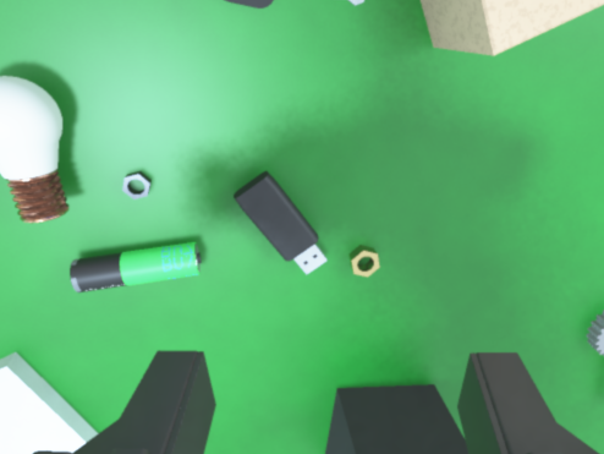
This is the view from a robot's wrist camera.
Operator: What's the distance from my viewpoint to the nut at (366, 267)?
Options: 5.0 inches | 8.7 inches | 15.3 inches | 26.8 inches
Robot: 8.7 inches
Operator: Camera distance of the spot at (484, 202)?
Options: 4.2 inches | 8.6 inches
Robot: 8.6 inches
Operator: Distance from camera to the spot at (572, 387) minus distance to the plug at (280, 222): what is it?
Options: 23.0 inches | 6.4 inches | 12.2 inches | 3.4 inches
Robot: 3.4 inches
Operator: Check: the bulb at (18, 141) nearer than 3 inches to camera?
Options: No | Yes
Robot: No
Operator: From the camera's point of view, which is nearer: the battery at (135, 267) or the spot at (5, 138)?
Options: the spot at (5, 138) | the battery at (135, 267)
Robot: the spot at (5, 138)
